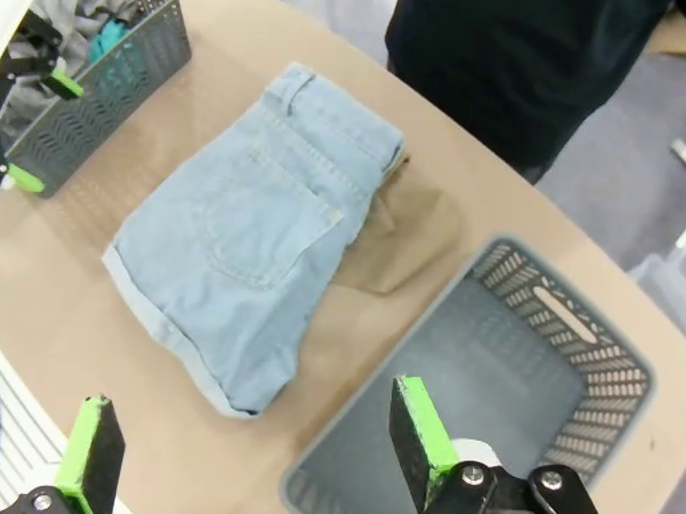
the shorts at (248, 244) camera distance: 44 centimetres
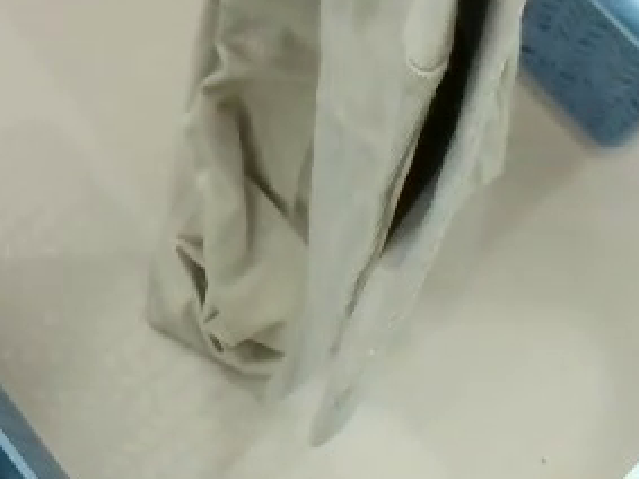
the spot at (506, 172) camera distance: 59 centimetres
